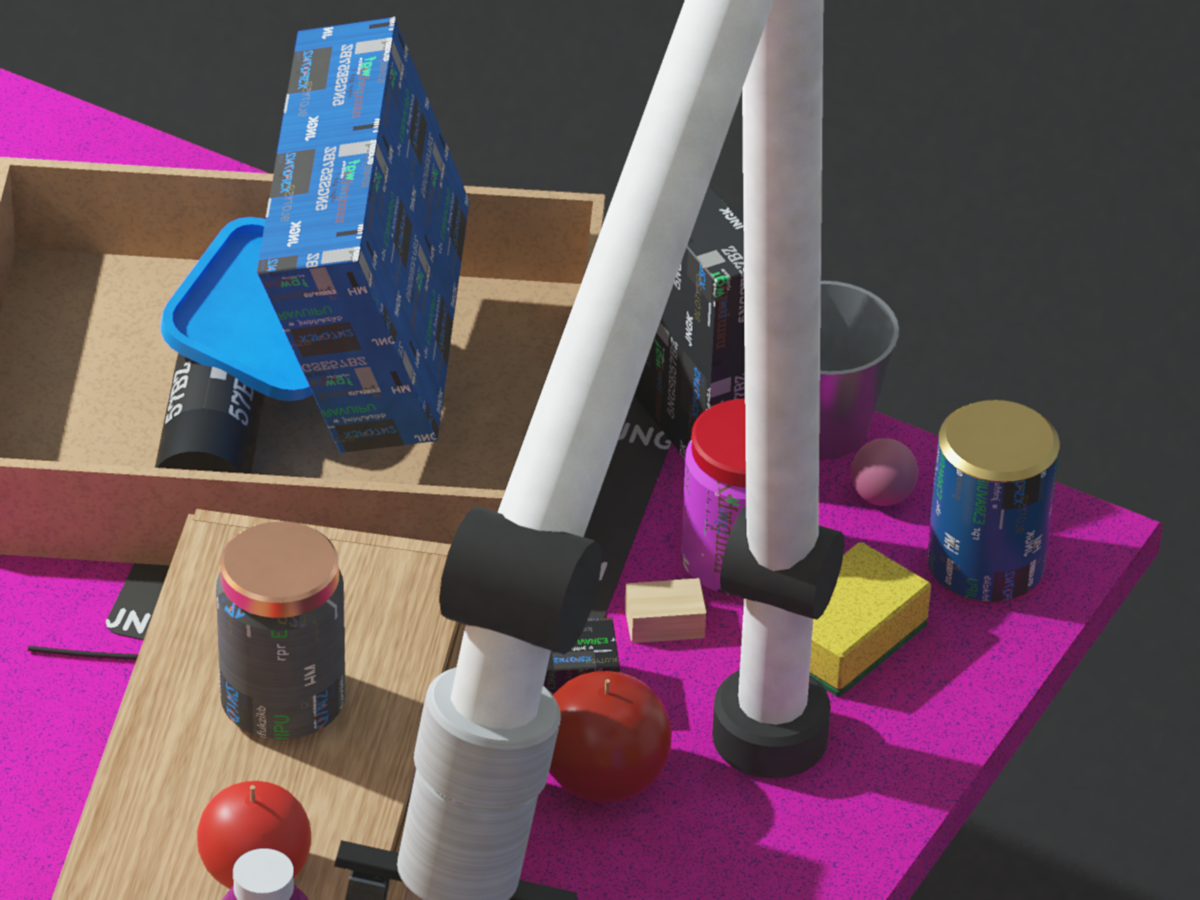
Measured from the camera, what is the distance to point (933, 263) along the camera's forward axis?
171.56 inches

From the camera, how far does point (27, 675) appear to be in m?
2.888

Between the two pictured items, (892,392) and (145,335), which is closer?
(145,335)

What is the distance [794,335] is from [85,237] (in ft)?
2.441

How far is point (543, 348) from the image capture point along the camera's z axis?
3119 mm

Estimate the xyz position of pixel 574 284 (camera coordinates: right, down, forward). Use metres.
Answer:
(-0.017, -0.110, 3.168)

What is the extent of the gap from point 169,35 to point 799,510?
6.577ft

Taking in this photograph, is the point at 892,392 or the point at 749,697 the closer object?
the point at 749,697

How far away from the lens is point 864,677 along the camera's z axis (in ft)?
9.527

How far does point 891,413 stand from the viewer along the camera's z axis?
4.202m

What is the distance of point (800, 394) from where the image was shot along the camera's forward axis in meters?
2.622

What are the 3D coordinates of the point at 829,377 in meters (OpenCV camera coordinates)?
(0.144, -0.046, 2.988)

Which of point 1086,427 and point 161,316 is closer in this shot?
point 161,316

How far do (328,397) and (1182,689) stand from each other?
48.50 inches

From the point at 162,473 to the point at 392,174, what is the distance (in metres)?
0.232

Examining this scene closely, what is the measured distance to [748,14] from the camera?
2.277m

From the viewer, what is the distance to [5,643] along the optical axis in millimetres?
2908
